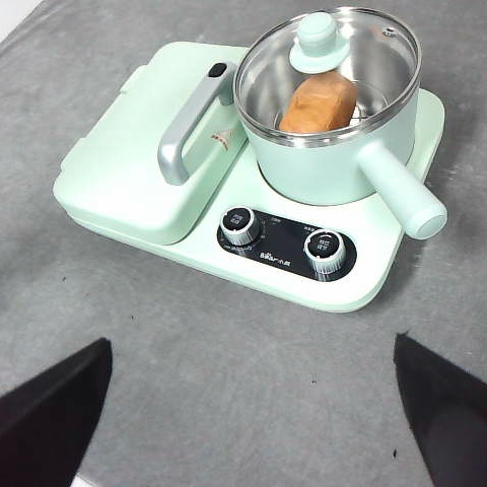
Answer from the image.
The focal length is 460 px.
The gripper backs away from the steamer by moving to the left.
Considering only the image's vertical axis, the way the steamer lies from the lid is down.
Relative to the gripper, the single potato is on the right.
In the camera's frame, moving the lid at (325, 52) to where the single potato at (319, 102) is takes 0.1 in left, 1.3 in down and 0.8 in forward.
